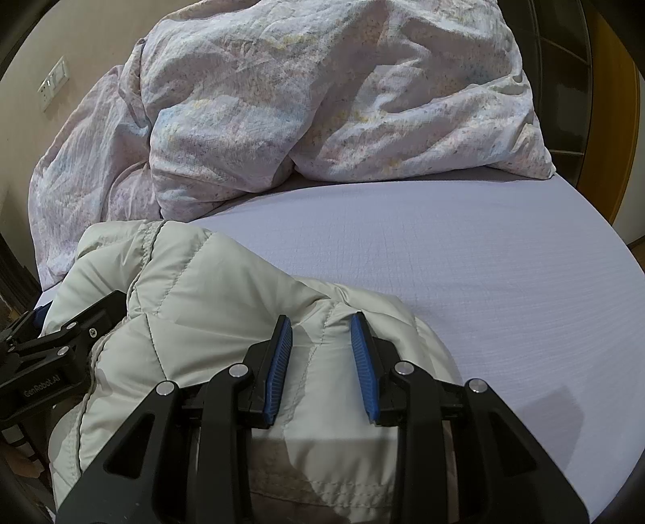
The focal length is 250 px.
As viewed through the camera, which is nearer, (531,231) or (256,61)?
(531,231)

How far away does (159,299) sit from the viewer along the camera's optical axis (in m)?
0.106

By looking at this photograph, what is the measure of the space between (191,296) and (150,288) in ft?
0.089

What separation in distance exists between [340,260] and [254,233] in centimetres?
10.5

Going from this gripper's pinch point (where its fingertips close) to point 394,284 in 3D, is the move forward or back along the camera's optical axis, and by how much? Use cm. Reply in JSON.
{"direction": "forward", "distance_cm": 4.5}

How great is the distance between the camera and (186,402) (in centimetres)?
6.4

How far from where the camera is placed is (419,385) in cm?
6.7

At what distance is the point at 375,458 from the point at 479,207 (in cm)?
23.5

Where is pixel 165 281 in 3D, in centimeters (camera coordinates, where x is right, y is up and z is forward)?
(-8.2, -1.1, 11.3)

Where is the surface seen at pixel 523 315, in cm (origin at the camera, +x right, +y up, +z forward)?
(14.0, -3.8, 12.8)

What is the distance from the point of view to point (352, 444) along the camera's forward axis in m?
0.077

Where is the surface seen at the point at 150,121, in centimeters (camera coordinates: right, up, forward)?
(-27.1, 22.1, 27.8)

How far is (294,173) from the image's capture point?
31.0 centimetres

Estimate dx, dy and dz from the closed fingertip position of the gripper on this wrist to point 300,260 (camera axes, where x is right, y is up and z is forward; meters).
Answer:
(-0.019, 0.037, 0.082)

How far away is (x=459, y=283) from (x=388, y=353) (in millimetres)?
103

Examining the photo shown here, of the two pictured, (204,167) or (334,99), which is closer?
(334,99)

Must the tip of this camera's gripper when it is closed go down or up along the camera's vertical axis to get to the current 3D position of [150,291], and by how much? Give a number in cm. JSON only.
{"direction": "up", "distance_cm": 2.1}

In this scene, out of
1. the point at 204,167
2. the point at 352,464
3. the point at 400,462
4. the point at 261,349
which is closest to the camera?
the point at 400,462

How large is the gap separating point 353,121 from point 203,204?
22.0cm

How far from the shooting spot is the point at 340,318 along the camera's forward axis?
0.123 m

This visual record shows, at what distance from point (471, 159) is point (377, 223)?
0.146 meters

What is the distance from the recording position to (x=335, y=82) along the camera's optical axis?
0.216m

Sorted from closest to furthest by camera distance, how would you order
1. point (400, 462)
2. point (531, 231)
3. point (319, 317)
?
point (400, 462), point (319, 317), point (531, 231)

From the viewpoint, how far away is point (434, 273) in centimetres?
17.2

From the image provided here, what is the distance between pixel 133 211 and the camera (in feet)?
0.988

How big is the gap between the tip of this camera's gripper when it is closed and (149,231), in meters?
0.124
